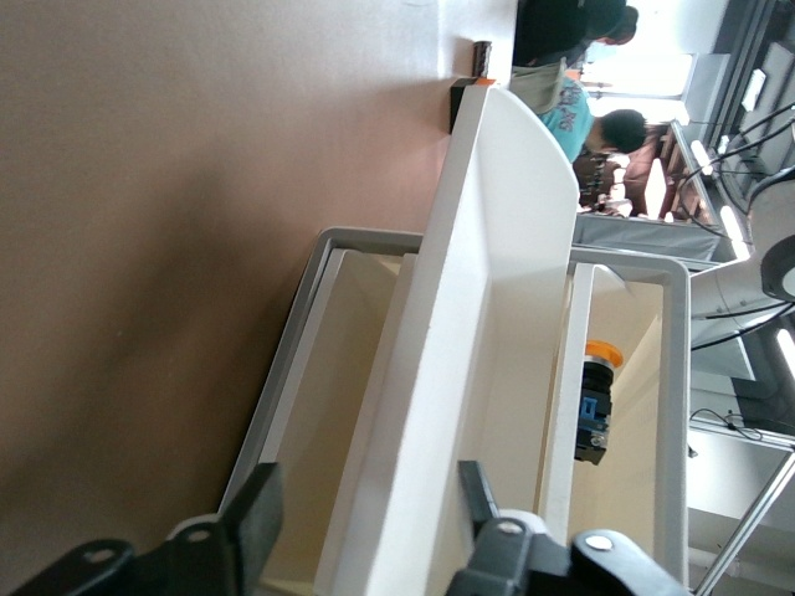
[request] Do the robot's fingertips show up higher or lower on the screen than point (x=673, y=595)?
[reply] Higher.
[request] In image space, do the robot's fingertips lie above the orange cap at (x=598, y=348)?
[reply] No.
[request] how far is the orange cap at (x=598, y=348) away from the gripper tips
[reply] 9.1 in.
